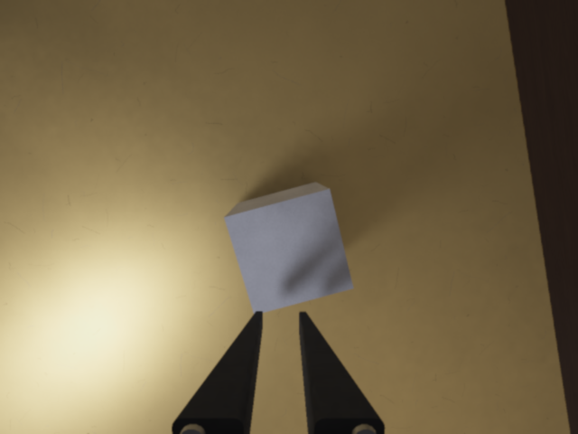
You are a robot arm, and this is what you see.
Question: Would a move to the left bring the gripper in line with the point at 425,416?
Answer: No

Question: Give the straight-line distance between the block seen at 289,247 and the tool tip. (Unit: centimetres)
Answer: About 3.1 centimetres straight-line.

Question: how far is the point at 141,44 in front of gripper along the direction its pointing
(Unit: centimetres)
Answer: 5.5 centimetres along the approach axis.

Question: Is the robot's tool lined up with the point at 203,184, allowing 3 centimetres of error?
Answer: No

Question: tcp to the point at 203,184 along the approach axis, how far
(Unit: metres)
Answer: Around 0.057 metres forward.

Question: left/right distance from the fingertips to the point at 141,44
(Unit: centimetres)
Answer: 7.4 centimetres left, approximately.

